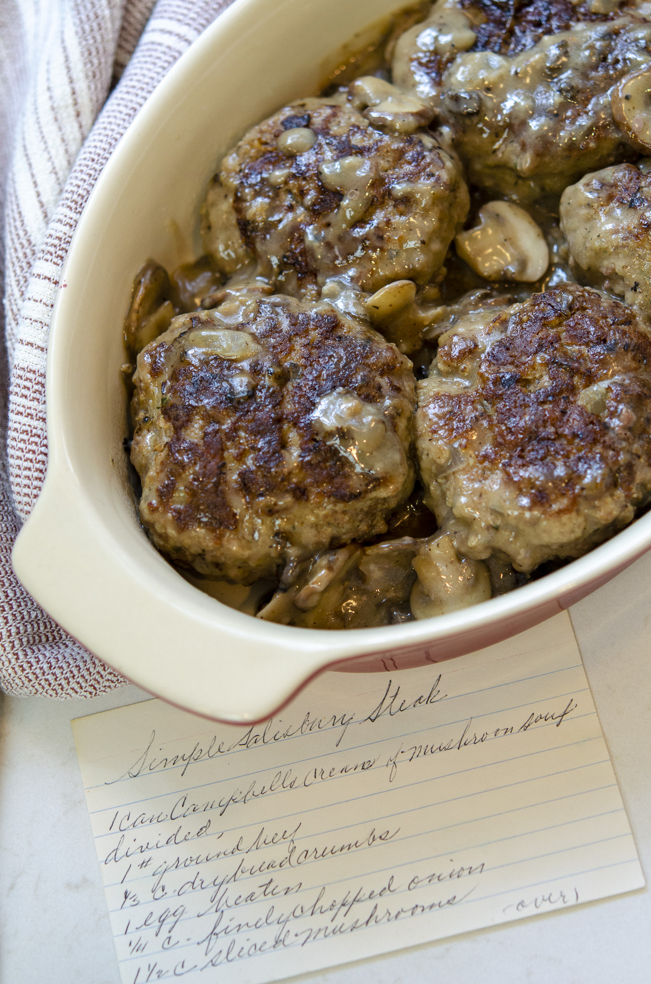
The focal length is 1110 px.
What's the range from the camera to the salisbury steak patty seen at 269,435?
Roughly 0.295 meters.

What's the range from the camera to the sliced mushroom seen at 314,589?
Roughly 0.294 meters.

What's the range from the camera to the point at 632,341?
Roughly 0.299 meters.

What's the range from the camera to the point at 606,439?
Roughly 0.287 meters.

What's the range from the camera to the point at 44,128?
Roughly 0.371 meters.

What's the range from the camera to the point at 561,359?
Roughly 0.297 meters.

